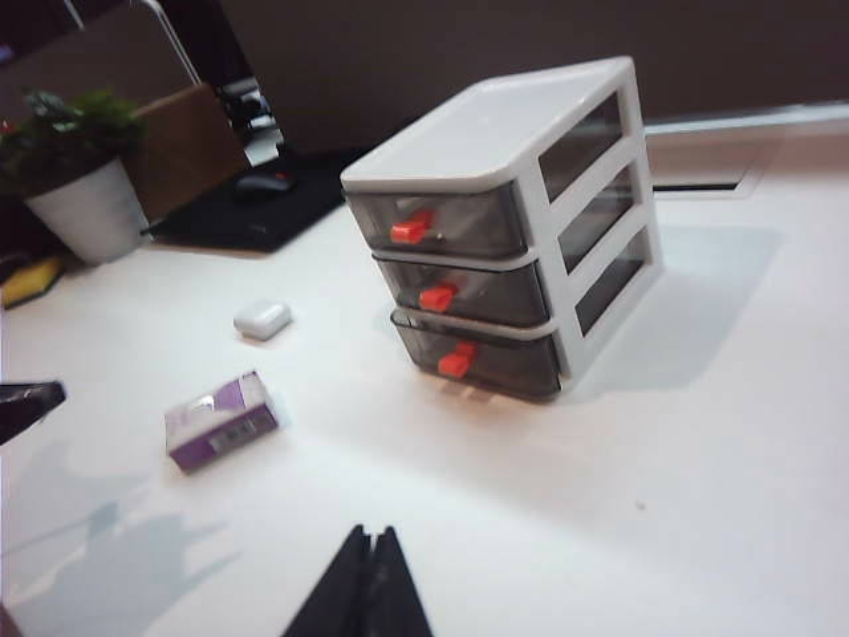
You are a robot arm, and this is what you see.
Operator: Measure the gap from the fingertips to the drawer at (508, 297). Roughly is fine.
Robot: 266 mm.
